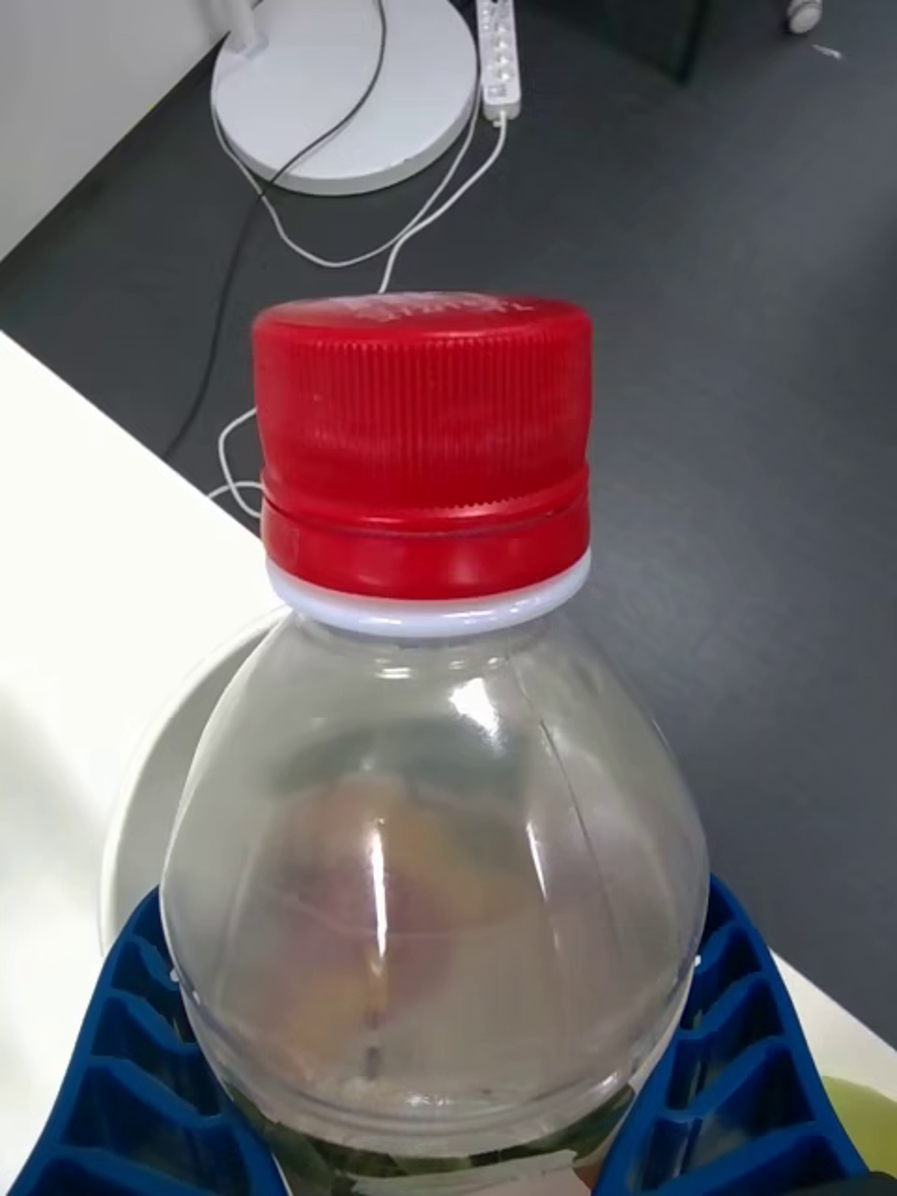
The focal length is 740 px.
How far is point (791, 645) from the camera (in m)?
1.22
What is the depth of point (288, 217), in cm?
156.0
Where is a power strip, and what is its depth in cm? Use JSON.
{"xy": [496, 27], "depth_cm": 160.5}
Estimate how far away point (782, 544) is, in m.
1.27
